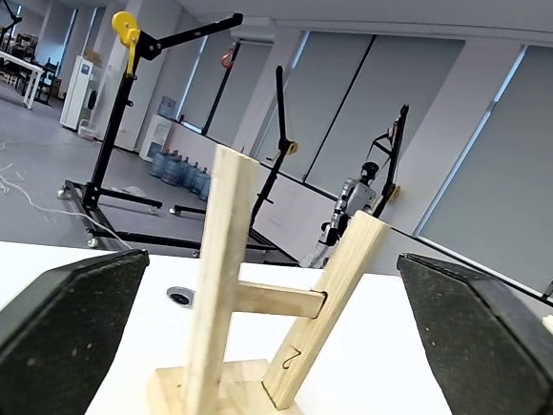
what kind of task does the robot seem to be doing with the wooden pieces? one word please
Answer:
assembly
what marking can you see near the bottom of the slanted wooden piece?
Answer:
there's a small dark hand-drawn squiggle on it.
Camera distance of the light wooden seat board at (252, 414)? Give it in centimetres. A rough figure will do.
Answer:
21
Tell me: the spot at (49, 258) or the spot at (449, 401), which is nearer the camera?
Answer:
spot at (449, 401)
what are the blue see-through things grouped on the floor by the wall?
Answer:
large water jugs
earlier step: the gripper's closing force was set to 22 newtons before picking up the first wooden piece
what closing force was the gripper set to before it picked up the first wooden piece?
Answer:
22 newtons
